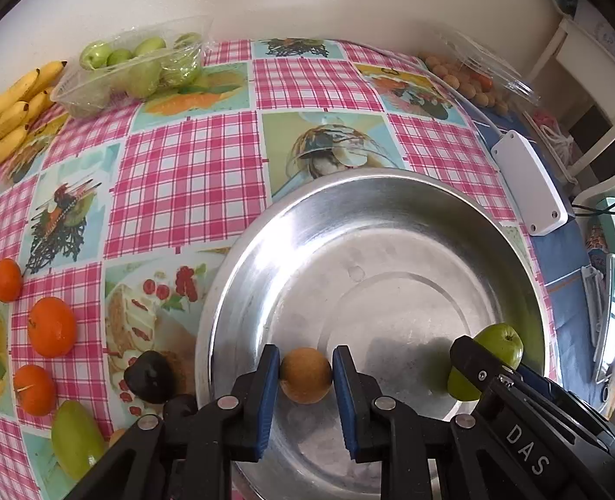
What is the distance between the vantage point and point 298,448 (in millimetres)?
119

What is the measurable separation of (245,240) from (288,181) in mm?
75

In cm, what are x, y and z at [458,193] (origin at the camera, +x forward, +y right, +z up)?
(16.5, 10.7, 4.3)

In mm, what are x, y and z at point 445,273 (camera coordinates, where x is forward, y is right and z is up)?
(175, 100, -15)

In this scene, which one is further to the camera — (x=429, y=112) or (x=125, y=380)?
(x=429, y=112)

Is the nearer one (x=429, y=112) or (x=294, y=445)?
(x=294, y=445)

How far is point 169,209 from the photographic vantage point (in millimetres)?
170

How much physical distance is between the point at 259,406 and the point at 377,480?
11.7 cm

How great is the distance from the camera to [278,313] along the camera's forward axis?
5.86 inches

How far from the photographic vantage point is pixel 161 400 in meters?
0.110

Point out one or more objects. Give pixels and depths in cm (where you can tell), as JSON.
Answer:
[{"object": "dark plum", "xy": [150, 375], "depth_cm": 10.8}, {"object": "green apple", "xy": [498, 340], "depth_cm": 11.7}, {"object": "checked tablecloth", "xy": [194, 167], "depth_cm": 18.4}, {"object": "small round brown fruit", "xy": [305, 374], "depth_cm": 10.9}, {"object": "wide empty bowl", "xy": [385, 254], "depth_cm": 17.4}, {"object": "pale green fruit", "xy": [76, 438]}]

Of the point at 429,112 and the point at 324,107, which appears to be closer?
the point at 324,107

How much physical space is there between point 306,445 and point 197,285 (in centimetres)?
11.5

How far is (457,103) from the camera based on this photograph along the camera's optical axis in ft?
0.913

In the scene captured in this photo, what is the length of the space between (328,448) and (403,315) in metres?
0.095

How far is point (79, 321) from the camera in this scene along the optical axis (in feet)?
0.424

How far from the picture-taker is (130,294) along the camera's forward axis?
0.143 m

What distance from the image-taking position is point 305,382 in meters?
0.108
